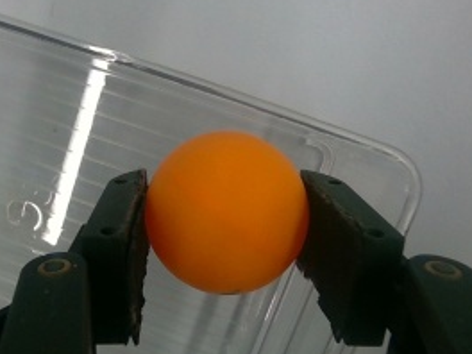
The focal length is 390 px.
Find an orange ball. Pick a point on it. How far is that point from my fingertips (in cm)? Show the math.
Where the fingertips would meet: at (222, 202), depth ≈ 11.4 cm
Orange ball: at (227, 201), depth ≈ 7.4 cm
Forward = object depth − fingertip depth = 7.4 − 11.4 = -4.0 cm
Right of the fingertips ≈ -0.2 cm
Down from the fingertips ≈ -0.3 cm
Distance = √(forward² + right² + down²) = √((-4.0)² + (-0.2)² + (-0.3)²) = 4.0 cm
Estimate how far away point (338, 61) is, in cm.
16.5
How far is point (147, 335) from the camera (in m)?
0.198
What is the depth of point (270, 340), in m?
0.191
